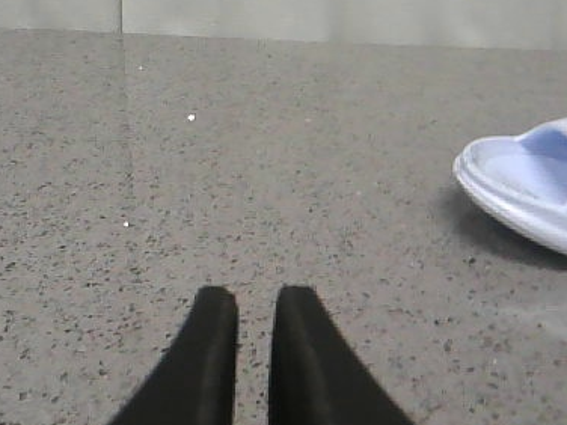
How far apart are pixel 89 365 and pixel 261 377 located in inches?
2.24

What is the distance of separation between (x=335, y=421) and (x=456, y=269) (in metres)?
0.244

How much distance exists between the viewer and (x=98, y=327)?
0.270 m

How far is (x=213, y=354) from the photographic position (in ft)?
0.300

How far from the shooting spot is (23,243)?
31.7 cm

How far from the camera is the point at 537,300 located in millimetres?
298

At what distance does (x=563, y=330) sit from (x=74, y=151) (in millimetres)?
258

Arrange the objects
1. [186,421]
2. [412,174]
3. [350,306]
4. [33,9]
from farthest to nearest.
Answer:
[33,9], [412,174], [350,306], [186,421]

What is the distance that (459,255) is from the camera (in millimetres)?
325

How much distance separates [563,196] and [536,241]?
2.4 cm

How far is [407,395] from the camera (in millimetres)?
248

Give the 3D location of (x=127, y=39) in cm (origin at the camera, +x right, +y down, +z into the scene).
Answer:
(-12.9, -14.3, 60.1)

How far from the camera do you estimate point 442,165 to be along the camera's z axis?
40.8 cm

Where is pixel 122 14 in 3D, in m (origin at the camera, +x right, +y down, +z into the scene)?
(-0.133, -0.164, 0.599)

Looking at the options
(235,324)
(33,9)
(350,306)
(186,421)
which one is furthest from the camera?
(33,9)

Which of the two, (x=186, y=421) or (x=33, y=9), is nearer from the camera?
(x=186, y=421)

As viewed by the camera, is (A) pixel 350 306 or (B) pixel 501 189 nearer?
(A) pixel 350 306

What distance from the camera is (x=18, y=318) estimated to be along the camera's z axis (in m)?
0.273

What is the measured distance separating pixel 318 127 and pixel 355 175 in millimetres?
68

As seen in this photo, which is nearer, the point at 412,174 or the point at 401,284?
the point at 401,284

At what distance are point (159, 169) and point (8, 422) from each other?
18.0 centimetres

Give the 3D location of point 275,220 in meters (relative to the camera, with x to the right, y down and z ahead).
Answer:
(-0.004, 0.004, 0.344)

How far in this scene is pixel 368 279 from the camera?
1.002 feet
